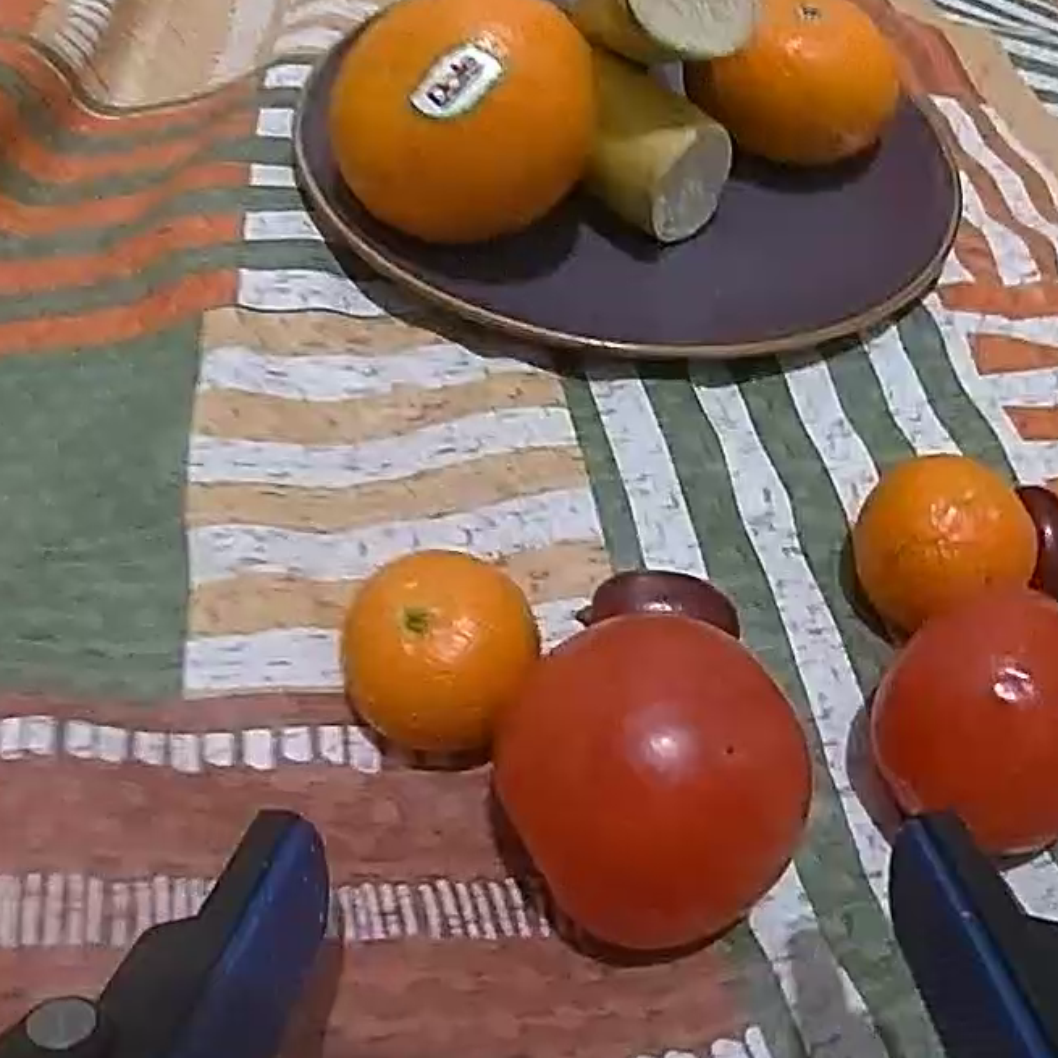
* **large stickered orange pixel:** (470, 110)
